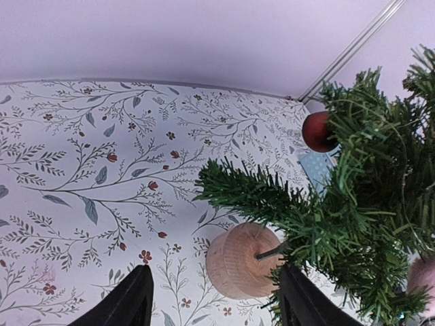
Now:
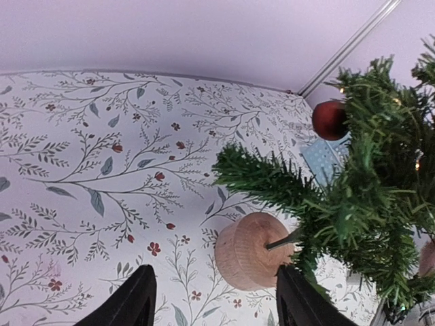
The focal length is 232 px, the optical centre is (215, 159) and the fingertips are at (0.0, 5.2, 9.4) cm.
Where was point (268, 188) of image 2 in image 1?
[249, 203]
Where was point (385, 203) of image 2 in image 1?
[362, 225]
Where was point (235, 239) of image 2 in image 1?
[225, 249]
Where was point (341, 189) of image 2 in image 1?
[313, 212]
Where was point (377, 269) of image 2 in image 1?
[361, 285]
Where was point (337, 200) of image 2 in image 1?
[310, 221]
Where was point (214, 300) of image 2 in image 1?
[204, 308]
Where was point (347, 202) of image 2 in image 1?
[317, 225]
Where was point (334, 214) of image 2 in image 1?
[308, 236]
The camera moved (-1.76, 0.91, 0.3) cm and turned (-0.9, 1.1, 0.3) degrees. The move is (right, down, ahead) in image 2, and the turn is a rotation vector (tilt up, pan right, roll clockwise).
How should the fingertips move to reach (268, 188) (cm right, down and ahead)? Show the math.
Match in image 1: (249, 203)
Lens distortion: small
With the camera's turn undone = (249, 203) rotated by (0.9, -1.1, -0.3) degrees = (245, 199)
Shift in x = 245 - 268 = -23 px
Pixels from centre = 245 - 215 = 30 px
Depth = (focal length * move right - pixels from centre * move ahead) / shift = (232 * (-1.76) - 30 * 0.3) / (-23) = (-408.32 - 9) / (-23) = -417.32 / (-23) = 18.1 cm
Right of the camera = (x - centre x) * depth / focal length = (268 - 215) * 18.1 / 232 = 4.1 cm
Down from the camera = (y - centre y) * depth / focal length = (188 - 159) * 18.1 / 232 = 2.3 cm
Offset = (right, down, depth) - fingertips = (4.1, 2.3, 18.1) - (0.0, 5.2, 9.4) = (4.1, -2.9, 8.7) cm
If I closed now, would that point be between the fingertips? no
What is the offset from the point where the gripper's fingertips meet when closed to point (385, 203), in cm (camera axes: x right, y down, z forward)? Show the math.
Match in image 1: (362, 225)
Lens distortion: too large to triangulate
Depth by eye: about 10.2 cm
Right of the camera: about 9.3 cm
Down from the camera: about 2.4 cm
Offset = (right, down, depth) - fingertips = (9.3, 2.4, 10.2) - (0.0, 5.2, 9.4) = (9.3, -2.8, 0.8) cm
If I closed now, would that point be between the fingertips? no
